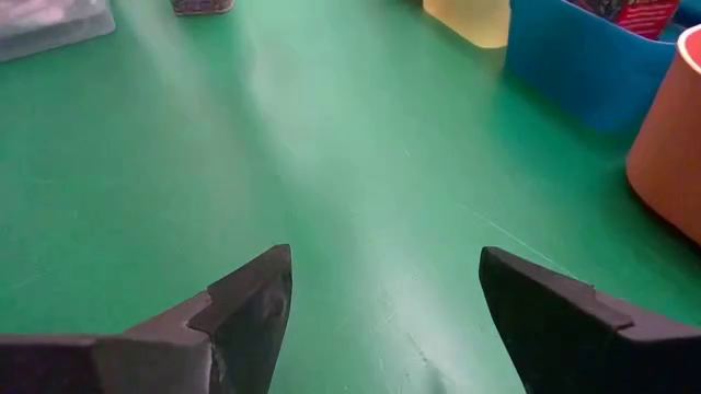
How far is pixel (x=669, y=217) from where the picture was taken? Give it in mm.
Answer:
183
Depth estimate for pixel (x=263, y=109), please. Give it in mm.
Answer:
279
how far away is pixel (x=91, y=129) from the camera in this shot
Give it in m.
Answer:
0.279
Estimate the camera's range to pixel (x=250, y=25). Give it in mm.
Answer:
372
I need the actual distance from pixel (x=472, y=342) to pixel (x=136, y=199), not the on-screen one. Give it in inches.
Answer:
8.6
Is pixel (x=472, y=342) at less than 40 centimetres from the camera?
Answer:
yes
